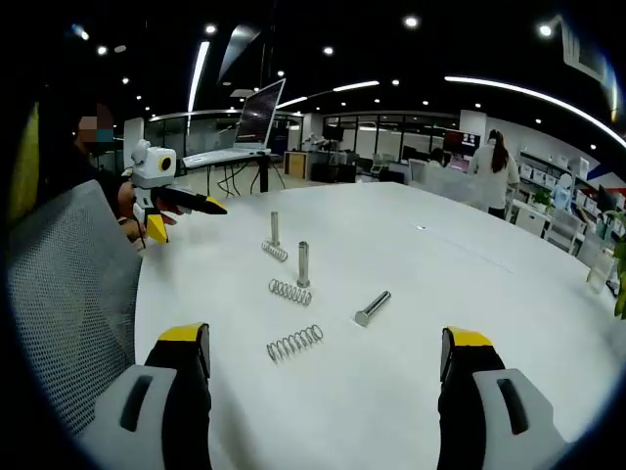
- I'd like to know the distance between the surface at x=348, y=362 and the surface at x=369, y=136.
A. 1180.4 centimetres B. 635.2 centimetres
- B. 635.2 centimetres
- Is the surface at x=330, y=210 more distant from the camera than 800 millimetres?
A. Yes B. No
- B. No
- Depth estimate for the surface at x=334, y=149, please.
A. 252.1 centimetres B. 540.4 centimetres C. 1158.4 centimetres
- B. 540.4 centimetres
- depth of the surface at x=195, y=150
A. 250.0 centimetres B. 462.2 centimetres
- B. 462.2 centimetres
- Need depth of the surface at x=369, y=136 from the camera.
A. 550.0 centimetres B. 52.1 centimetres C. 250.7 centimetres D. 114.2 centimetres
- A. 550.0 centimetres
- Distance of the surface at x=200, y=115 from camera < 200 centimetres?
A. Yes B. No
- B. No
